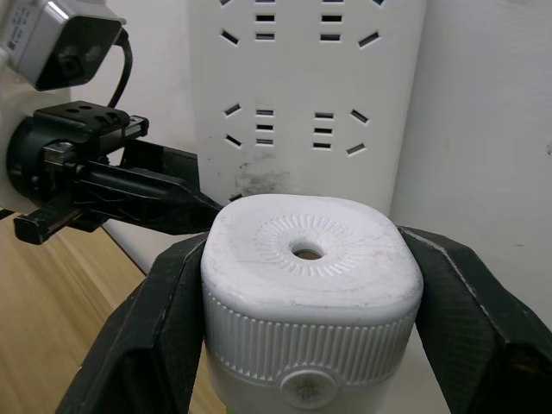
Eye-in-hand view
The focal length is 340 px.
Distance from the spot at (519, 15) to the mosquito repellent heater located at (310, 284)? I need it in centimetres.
approx 12.9 cm

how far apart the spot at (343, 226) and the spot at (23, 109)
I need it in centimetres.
About 15.7 cm apart.

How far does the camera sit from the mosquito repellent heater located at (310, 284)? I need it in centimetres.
7.3 cm from the camera.

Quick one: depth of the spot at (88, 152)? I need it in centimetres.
Approximately 15.7 cm.

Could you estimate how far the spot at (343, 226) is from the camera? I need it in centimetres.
Approximately 9.8 cm.

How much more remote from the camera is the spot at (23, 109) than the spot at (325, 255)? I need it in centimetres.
Something like 6.8 cm.

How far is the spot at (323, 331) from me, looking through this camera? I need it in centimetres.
Somewhere near 6.8 cm.

